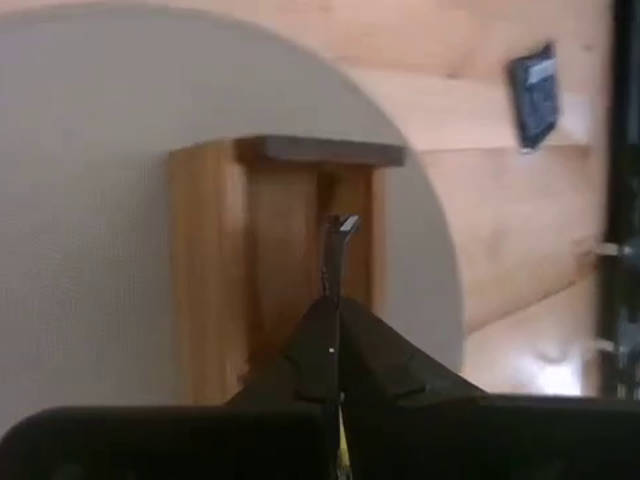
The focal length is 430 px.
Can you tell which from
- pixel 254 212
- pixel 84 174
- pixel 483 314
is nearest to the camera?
pixel 84 174

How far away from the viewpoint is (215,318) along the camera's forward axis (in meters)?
0.153

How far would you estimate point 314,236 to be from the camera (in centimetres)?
21.7

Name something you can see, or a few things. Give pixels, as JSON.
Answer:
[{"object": "dark navy tea sachet", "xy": [335, 254]}]

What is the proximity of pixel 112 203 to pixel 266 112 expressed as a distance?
0.272 feet

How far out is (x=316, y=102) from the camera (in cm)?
22.4

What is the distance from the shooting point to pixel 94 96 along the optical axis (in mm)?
157

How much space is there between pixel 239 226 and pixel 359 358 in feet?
0.270

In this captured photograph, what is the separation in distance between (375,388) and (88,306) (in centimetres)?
13.5

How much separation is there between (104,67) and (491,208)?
0.281 meters

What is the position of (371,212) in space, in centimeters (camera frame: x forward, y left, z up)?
(19.1, -2.2, 1.2)

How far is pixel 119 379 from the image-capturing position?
0.558 feet

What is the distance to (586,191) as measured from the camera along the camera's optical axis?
44.6 cm

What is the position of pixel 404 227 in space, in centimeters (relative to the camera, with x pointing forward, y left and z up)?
(27.5, -5.2, 0.8)

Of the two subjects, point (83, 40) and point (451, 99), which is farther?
point (451, 99)

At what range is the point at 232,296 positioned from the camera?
0.489 feet

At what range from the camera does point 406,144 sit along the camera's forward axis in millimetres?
270

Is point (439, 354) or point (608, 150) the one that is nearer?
point (439, 354)
